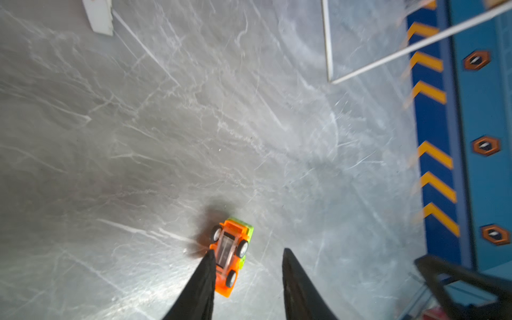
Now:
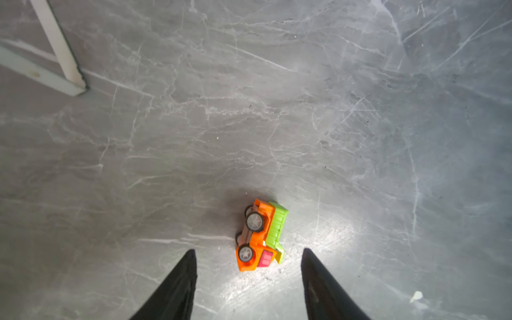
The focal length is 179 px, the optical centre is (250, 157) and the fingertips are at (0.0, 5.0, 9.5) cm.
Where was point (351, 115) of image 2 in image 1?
[305, 176]
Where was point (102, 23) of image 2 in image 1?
out of view
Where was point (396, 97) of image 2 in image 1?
[328, 176]
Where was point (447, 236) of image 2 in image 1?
[328, 276]
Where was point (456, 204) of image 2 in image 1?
[337, 256]
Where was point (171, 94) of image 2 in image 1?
[196, 93]
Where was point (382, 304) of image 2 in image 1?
out of view
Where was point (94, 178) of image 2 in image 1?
[71, 128]
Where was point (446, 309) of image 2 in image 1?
out of view
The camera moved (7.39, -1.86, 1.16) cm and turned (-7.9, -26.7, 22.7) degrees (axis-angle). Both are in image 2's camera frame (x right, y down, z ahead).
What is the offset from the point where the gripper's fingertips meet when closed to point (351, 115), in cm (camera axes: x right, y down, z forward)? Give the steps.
Match in image 1: (305, 176)
Lens distortion: small
Corrected for the turn = (305, 176) rotated by (7.9, 26.7, -22.7) degrees = (418, 103)
Disparity in x = 418 - 351 = 67 px
Pixels from centre = 418 - 250 = 168 px
Depth = (focal length * move right - pixels from centre * move ahead) / disparity = (179 * 7.39 - 168 * 1.16) / 67 = (1322.81 - 194.88) / 67 = 1127.93 / 67 = 16.8 cm
Right of the camera: about 9.5 cm
Down from the camera: about -3.7 cm
From the fingertips = (right, down, depth) - fingertips = (9.5, -3.7, 16.8) - (0.0, 5.0, 9.5) = (9.5, -8.7, 7.3) cm
Would the fingertips close on that exact spot? no
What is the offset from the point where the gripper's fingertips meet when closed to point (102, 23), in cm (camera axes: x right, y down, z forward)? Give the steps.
Match in image 1: out of view, so can't triangulate
Estimated depth: about 15.7 cm
Right of the camera: about -13.0 cm
Down from the camera: about -11.0 cm
From the fingertips = (right, down, depth) - fingertips = (-13.0, -11.0, 15.7) - (0.0, 5.0, 9.5) = (-13.0, -16.0, 6.2) cm
Would the fingertips close on that exact spot? no
